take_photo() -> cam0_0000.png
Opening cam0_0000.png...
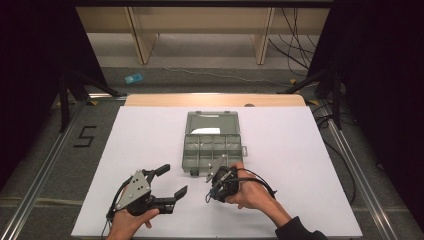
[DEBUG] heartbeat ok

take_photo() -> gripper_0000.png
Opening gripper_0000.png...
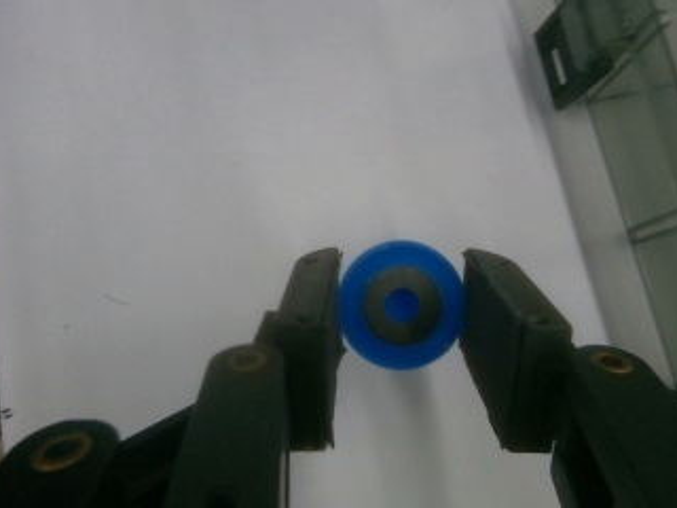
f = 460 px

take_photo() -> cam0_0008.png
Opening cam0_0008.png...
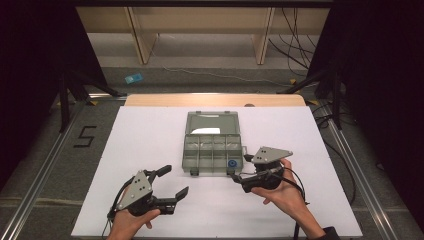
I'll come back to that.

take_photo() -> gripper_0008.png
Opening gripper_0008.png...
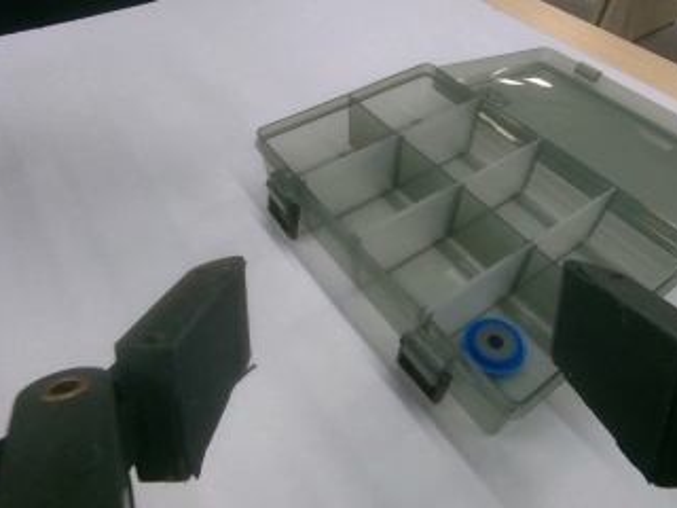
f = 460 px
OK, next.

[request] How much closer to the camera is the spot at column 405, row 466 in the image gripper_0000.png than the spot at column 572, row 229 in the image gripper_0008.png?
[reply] 0.090m
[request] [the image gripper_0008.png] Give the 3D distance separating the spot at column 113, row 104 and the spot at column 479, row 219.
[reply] ~0.281m
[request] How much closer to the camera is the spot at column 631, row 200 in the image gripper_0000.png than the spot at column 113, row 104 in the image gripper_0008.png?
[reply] 0.212m
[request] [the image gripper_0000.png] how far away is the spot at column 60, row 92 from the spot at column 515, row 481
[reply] ~0.189m
